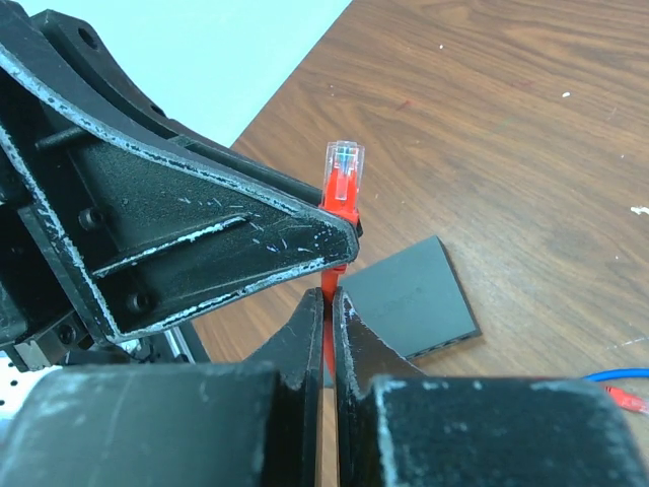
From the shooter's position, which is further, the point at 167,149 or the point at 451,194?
the point at 451,194

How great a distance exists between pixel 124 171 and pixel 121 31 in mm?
520

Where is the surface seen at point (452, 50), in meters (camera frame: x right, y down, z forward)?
(0.149, -0.247, 0.489)

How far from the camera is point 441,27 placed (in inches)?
20.13

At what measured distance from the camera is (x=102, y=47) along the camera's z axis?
140 millimetres

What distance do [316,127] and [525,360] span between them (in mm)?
400

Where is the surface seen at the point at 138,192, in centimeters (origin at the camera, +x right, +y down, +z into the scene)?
(-5.8, -1.7, 11.8)

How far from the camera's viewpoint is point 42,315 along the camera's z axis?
11.2cm

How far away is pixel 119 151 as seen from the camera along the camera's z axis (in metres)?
0.114

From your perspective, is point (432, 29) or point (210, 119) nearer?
point (432, 29)

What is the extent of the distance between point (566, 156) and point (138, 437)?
1.409 feet

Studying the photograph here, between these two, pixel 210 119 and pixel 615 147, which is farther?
pixel 210 119

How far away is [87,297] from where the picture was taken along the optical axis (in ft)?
0.378

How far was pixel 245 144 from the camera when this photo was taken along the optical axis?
0.640 metres

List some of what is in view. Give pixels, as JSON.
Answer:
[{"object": "red cable", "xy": [328, 335]}]

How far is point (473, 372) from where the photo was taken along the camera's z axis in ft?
1.152

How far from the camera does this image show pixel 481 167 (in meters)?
0.415

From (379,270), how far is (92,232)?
1.026 feet
